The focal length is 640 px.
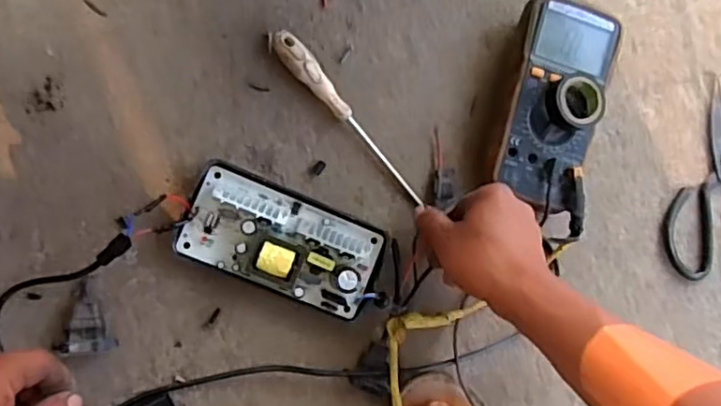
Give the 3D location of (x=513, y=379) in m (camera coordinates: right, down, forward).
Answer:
(0.142, 0.164, 0.590)

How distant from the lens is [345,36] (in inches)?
22.67

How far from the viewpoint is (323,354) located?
55.1 cm

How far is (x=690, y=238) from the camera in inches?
24.86

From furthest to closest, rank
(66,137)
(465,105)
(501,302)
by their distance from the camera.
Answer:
(465,105) → (66,137) → (501,302)

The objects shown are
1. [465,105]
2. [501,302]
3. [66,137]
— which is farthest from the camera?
[465,105]

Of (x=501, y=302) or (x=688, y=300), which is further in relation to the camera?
(x=688, y=300)

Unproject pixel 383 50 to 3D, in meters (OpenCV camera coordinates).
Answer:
(0.021, -0.139, 0.581)

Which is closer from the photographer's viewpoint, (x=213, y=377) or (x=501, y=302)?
(x=501, y=302)

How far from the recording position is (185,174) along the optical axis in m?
0.55

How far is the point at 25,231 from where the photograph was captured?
1.692 ft

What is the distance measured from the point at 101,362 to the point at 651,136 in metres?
0.55

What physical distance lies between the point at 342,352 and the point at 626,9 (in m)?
0.43

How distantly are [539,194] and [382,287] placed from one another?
162mm

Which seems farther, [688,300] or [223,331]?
[688,300]

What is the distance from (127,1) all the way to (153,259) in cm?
22.1

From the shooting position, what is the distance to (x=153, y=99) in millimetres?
543

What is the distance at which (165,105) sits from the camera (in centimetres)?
54.4

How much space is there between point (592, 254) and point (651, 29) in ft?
0.77

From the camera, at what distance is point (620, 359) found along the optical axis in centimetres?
38.9

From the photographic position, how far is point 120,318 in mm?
525

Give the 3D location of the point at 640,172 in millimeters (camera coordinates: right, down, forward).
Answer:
(275, -30, 627)

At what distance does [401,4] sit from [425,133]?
12.2 cm
